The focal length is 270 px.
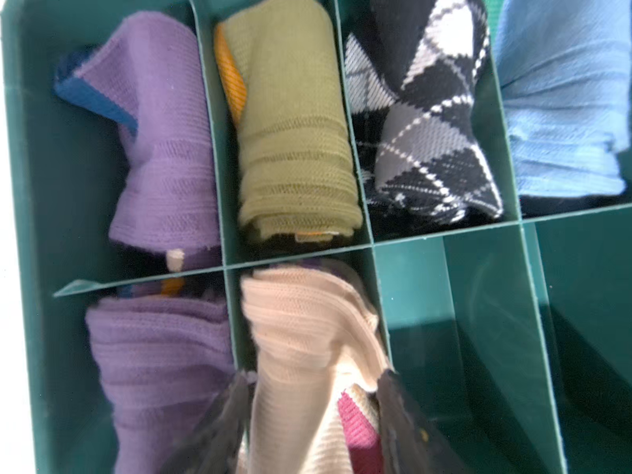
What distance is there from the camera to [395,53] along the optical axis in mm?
97

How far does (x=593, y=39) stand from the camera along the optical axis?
96 mm

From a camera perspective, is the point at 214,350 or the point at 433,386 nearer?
the point at 214,350

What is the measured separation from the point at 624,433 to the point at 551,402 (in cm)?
7.8

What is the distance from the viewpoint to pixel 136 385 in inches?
3.45

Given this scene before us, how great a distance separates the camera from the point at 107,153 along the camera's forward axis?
11.5 cm

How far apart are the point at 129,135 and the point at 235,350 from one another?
0.101 m

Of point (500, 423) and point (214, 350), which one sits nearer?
point (214, 350)

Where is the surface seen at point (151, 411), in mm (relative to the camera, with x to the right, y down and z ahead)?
(-55, 54, 88)

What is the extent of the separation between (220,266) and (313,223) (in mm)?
45

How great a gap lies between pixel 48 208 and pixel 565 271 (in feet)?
0.791

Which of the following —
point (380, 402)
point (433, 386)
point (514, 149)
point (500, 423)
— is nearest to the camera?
point (380, 402)

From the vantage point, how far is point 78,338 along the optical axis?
3.72 inches

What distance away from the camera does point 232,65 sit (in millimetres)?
110

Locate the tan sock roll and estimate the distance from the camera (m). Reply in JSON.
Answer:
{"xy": [302, 328], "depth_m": 0.093}

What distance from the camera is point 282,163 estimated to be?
0.301ft

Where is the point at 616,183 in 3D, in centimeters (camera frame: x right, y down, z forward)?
(11.6, -2.0, 10.4)

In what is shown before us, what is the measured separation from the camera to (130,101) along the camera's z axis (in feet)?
0.346
